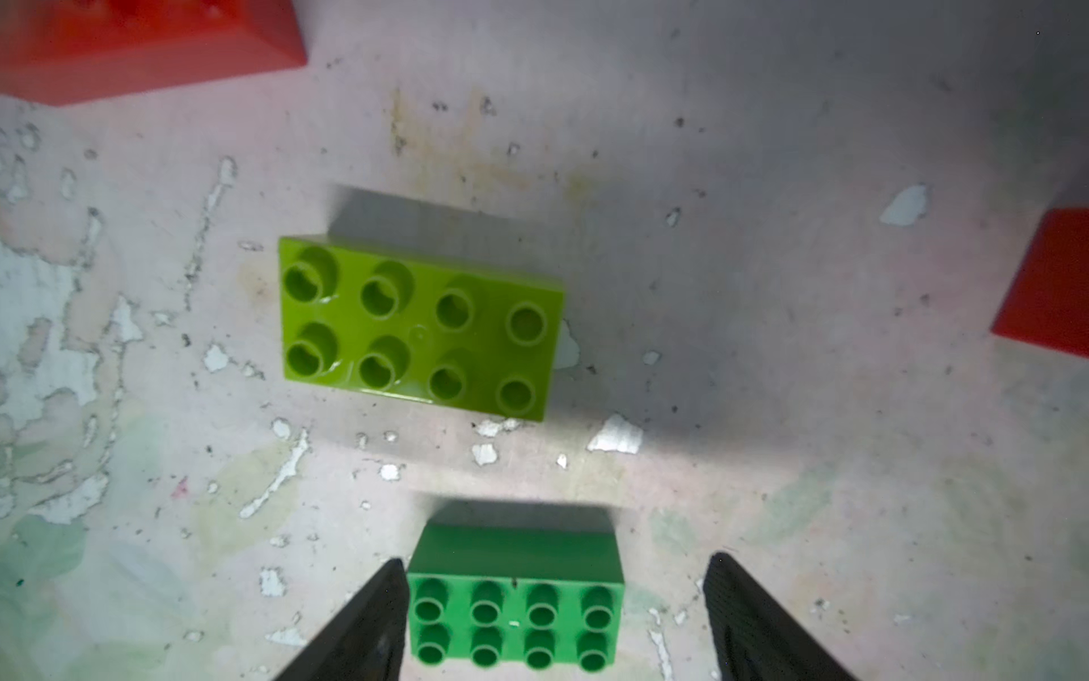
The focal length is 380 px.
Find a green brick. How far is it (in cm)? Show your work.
Location: (417, 330)
Edges: (281, 304), (555, 350)
Size in pixels = √((555 - 281)² + (350 - 304)²) = 278 px
Physical size ≈ 6.4 cm
Depth = focal length × physical size / size in pixels = 380 × 6.4 / 278 = 8.7 cm
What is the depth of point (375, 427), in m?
0.119
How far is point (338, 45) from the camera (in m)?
0.091
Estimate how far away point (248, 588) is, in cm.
13.7
